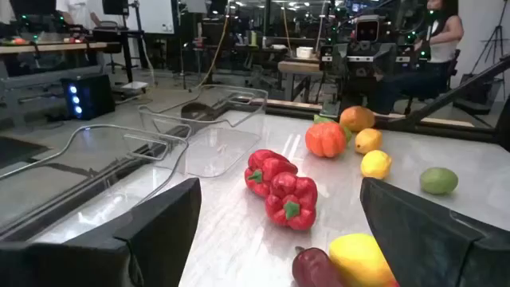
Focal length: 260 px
[request] Once the image is turned upside down by a half-turn rotation, is the yellow lemon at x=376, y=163 on the left or right of the red pepper at x=291, y=200?
[a] left
[b] right
[reply] a
[request] Suppose a gust pushed the yellow lemon leftward in the camera's view. Would that bring it nearer to the red pepper at x=291, y=200 side to side?
[a] yes
[b] no
[reply] a
